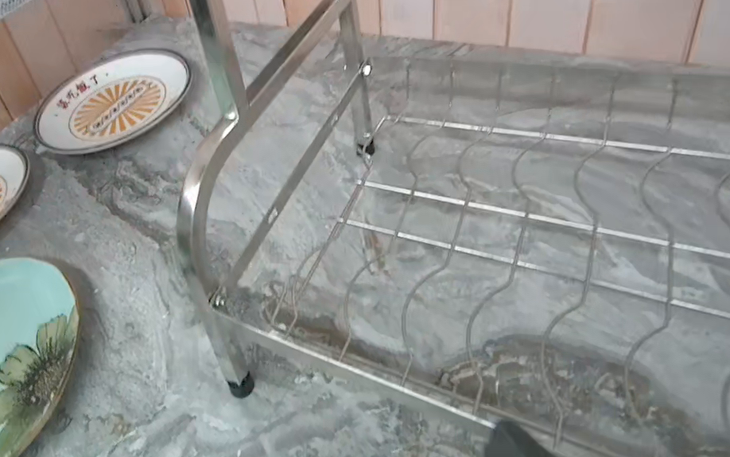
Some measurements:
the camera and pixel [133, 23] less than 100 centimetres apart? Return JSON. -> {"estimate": true}
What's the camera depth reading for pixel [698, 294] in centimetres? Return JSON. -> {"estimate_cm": 38.1}
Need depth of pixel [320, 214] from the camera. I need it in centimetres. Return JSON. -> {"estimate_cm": 44.5}
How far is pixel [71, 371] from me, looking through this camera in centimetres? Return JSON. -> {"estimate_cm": 35.9}
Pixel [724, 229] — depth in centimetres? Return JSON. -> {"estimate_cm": 41.2}
